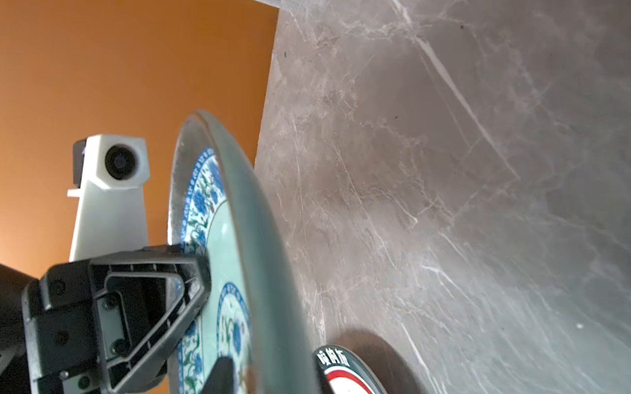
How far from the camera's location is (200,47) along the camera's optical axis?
0.61 metres

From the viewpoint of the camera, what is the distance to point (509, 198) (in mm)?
188

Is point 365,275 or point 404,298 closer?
point 404,298

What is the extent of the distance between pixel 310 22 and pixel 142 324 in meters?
0.43

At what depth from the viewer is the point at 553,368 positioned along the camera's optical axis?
16.3 cm

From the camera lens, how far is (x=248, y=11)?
0.65 m

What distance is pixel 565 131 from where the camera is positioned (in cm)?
16.9

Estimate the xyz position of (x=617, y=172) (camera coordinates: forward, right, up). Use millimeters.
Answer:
(151, 117, 10)

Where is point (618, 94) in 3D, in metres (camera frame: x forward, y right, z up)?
(0.154, 0.120, 0.039)

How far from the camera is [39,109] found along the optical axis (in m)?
0.51

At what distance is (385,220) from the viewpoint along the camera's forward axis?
27.0cm

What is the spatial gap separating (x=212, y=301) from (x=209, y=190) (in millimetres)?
45

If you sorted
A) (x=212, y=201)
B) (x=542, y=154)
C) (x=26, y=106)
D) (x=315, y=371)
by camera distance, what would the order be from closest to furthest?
(x=315, y=371) < (x=212, y=201) < (x=542, y=154) < (x=26, y=106)

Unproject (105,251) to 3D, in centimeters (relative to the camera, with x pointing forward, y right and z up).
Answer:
(19.5, -13.4, -3.3)

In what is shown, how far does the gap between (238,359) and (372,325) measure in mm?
179

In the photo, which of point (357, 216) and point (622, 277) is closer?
point (622, 277)

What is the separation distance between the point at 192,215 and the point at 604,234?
17.7 cm

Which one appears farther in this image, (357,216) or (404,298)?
(357,216)

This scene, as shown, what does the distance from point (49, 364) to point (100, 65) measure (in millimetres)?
560

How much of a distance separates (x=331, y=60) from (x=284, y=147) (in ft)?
0.49

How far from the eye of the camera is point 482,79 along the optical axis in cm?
20.9

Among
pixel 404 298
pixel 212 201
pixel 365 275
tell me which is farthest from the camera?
pixel 365 275

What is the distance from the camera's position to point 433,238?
22.8 cm
